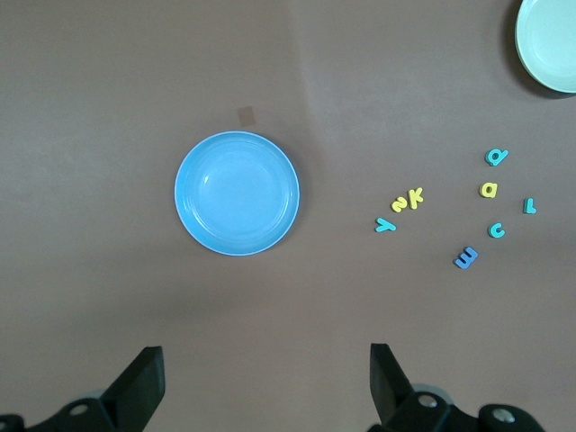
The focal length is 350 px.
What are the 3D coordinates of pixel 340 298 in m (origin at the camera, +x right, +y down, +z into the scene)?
(0.087, 0.136, 0.607)

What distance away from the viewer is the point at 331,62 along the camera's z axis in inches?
21.61

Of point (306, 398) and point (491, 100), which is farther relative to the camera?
point (306, 398)

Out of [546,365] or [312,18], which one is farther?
[546,365]

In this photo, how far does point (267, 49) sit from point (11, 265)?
558 millimetres

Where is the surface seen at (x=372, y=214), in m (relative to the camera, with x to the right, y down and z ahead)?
(0.137, -0.009, 0.587)

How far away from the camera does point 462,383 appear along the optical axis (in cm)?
63.6

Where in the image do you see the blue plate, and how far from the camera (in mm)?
[237,194], 572 mm

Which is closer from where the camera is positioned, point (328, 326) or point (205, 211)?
point (205, 211)

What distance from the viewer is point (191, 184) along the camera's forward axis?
0.56 m

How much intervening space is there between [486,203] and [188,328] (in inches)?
21.91

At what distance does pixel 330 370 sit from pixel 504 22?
646mm

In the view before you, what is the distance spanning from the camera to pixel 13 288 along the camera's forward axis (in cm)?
59.3

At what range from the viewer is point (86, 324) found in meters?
0.60

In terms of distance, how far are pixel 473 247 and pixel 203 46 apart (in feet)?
1.82

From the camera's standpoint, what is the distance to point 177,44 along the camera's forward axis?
0.54 metres

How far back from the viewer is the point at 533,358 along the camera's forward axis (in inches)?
24.85

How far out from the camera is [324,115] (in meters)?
0.56
